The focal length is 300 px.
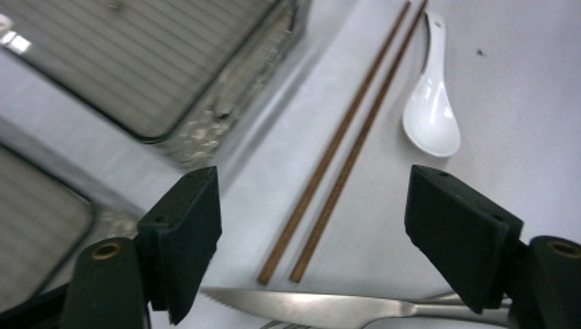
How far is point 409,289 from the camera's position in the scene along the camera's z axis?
0.195 metres

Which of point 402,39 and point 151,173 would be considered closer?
point 151,173

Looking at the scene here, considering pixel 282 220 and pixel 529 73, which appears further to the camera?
pixel 529 73

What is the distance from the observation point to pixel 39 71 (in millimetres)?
206

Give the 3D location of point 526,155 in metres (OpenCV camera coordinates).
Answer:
(0.184, -0.007, 0.227)

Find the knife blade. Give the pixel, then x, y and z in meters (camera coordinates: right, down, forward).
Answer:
[322,307], at (0.020, 0.084, 0.173)

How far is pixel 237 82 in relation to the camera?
170mm

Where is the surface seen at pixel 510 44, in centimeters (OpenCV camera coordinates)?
(18.9, -10.2, 25.1)

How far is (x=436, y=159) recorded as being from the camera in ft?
0.719

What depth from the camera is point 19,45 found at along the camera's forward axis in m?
0.208

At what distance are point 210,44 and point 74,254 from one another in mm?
168

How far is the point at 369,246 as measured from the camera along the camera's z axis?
7.86 inches

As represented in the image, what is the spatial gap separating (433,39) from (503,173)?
0.378 feet

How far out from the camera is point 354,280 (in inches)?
7.62

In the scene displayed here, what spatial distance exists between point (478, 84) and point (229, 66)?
20.7 cm

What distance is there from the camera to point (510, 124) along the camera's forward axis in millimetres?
232

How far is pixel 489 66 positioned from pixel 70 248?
33.5cm

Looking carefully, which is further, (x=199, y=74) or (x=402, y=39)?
(x=402, y=39)
